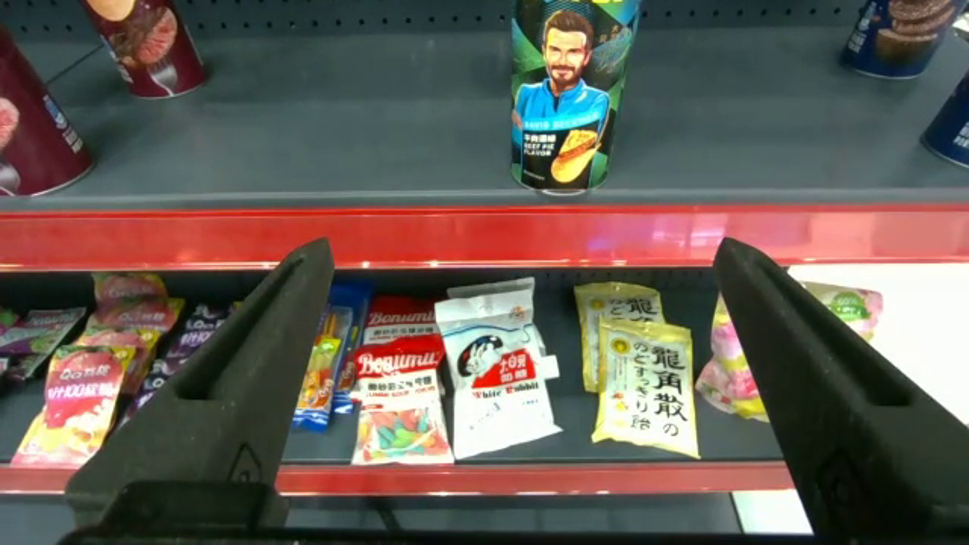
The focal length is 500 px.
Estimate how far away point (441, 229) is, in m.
0.312
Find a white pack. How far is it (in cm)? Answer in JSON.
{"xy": [503, 407], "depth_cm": 65.8}
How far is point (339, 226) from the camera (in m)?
0.310
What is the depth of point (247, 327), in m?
0.094
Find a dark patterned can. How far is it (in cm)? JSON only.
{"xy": [46, 158], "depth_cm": 32.6}
